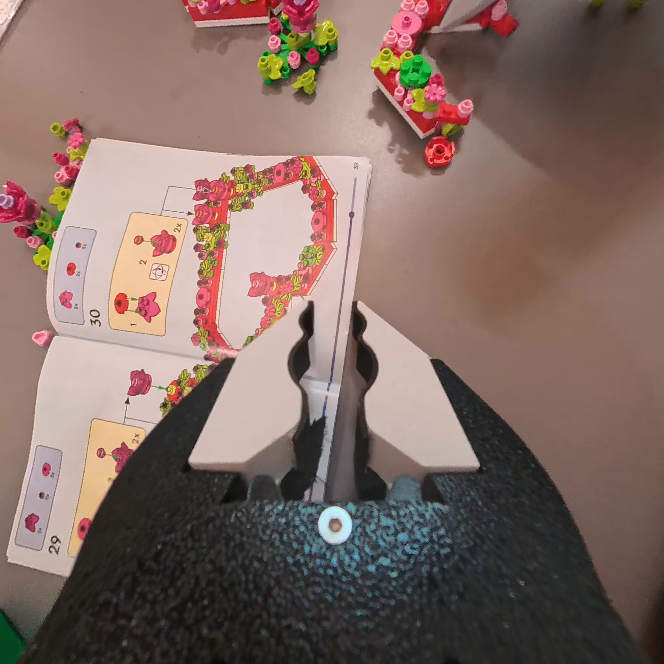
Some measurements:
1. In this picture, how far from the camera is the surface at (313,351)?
Around 6.0 inches.
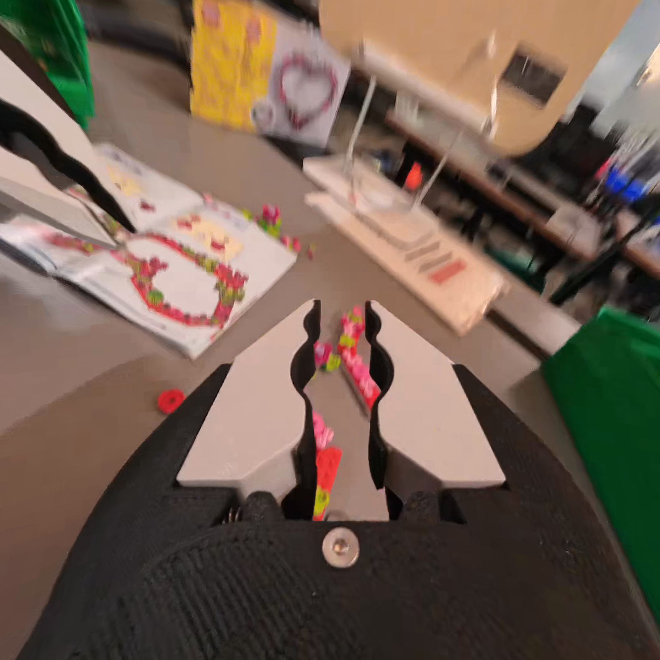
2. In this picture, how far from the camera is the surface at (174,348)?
Around 9.4 inches.
